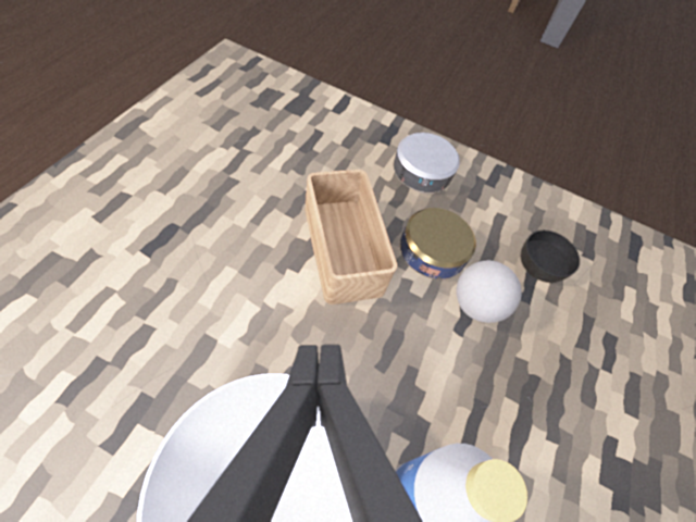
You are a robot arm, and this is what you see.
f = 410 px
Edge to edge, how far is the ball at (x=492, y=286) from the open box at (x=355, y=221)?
7.3 cm
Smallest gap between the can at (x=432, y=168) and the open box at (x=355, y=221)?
7.2 cm
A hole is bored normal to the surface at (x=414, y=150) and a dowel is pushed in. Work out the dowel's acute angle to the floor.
90 deg
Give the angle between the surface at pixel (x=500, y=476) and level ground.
0 deg
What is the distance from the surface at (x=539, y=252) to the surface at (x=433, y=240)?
15.5 cm
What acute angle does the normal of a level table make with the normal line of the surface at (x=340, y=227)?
0 deg
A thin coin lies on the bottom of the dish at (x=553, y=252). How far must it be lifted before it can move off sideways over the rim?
1.8 cm
